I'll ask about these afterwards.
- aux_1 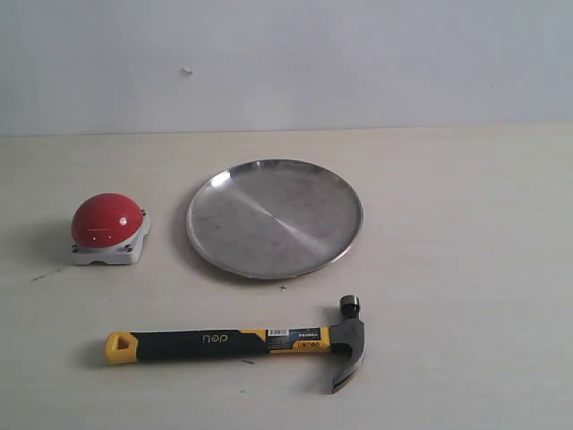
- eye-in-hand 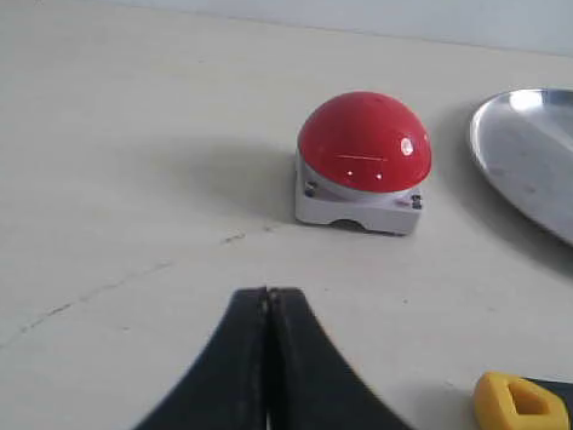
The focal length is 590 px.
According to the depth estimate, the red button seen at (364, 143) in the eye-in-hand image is 38.0 cm from the camera.
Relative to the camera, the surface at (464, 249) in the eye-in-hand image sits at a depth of 40.9 cm.
